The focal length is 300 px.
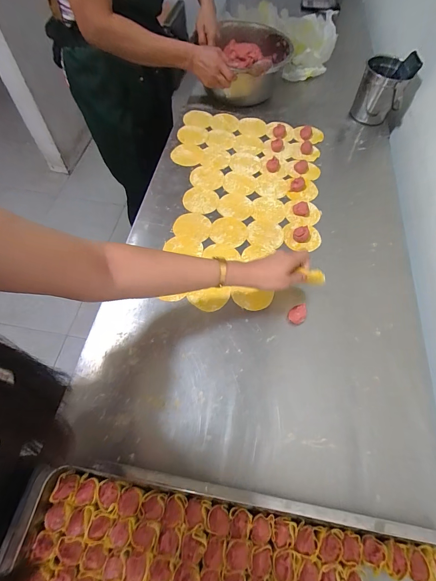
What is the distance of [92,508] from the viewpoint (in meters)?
0.401

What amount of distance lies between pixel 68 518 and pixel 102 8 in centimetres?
97.4

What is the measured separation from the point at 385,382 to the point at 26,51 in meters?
1.842

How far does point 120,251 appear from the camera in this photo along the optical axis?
0.386m

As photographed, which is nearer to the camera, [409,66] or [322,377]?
[322,377]

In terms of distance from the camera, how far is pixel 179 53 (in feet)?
2.465

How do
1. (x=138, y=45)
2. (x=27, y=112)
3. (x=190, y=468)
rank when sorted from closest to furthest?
(x=190, y=468)
(x=138, y=45)
(x=27, y=112)

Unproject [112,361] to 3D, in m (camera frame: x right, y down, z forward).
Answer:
(-0.180, 0.122, 0.523)

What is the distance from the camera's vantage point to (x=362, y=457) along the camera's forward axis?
47.4 cm

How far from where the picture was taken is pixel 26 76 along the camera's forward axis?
4.591ft

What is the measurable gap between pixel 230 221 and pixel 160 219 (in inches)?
6.20

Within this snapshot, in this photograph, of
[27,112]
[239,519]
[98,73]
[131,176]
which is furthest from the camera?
[27,112]

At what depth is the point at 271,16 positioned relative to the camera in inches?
36.02

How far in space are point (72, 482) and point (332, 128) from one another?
1.010 m

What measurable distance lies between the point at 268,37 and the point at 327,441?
106.1 centimetres

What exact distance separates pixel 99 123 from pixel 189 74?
330mm

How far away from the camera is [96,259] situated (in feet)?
1.150

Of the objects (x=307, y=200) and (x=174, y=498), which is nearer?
(x=174, y=498)

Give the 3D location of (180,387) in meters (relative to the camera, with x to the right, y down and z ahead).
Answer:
(-0.063, 0.160, 0.509)

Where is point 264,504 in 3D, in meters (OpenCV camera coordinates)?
(0.060, 0.276, 0.398)

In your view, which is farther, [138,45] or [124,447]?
[138,45]

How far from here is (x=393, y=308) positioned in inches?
23.18

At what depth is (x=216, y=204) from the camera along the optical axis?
70.1 cm
